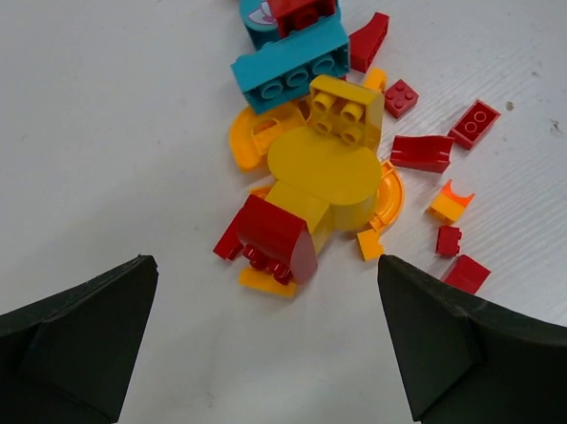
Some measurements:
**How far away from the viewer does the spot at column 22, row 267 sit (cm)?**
Approximately 26.4 centimeters.

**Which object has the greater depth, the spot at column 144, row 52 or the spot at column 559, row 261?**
The spot at column 144, row 52.

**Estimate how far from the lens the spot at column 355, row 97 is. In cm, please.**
Approximately 17.4 centimeters.

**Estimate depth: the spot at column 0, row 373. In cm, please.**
Approximately 6.7 centimeters.

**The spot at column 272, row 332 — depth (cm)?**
Approximately 22.3 centimeters.

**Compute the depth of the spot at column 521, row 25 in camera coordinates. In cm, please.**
Approximately 22.9 centimeters.

